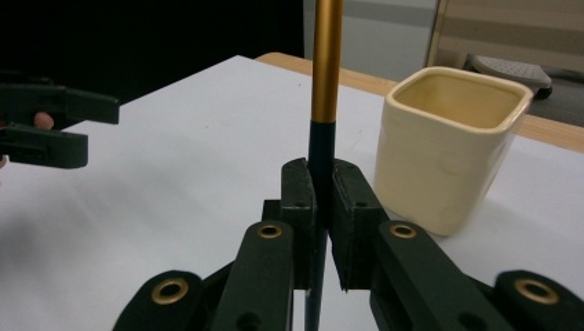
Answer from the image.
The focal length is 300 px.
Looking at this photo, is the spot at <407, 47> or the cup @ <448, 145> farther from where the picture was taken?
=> The spot at <407, 47>
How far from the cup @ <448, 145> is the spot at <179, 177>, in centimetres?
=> 26.7 centimetres
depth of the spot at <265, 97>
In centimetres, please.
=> 46.5 centimetres
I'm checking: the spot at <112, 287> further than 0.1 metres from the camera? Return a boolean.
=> True
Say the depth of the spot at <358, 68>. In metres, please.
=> 1.593 metres
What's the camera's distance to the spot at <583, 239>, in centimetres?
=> 23.4 centimetres
